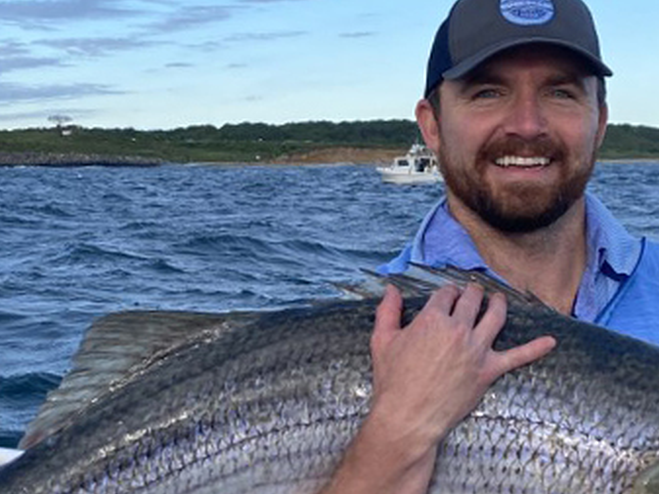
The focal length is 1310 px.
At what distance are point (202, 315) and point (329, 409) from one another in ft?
1.17

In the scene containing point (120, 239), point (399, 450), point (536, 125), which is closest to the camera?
point (399, 450)

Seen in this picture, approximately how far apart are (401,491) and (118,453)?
57 centimetres

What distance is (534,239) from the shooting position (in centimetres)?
277

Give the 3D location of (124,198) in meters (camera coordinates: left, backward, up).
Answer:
(9.01, -57.58, 2.13)

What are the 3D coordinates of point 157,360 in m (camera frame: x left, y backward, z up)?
(0.35, -2.63, -0.23)

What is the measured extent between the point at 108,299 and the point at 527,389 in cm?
1808

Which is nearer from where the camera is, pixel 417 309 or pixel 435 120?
pixel 417 309

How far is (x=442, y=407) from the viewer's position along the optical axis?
228 cm

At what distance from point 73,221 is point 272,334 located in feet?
125

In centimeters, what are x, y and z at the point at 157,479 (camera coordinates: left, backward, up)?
(33, -247, -44)

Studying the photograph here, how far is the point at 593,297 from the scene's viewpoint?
2.74m

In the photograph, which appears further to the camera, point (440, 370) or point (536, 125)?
point (536, 125)

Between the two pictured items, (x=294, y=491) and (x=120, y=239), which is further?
(x=120, y=239)

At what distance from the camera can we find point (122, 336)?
8.72 ft

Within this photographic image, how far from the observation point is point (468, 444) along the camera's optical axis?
2375mm

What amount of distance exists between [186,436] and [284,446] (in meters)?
0.19

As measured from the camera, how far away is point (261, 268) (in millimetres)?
24627

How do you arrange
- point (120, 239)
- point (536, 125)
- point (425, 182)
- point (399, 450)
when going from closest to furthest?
1. point (399, 450)
2. point (536, 125)
3. point (120, 239)
4. point (425, 182)

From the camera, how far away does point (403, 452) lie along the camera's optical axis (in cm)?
226

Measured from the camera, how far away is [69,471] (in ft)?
8.21

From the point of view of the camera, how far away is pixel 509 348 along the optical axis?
2398mm

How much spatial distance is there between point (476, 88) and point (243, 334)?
74 cm
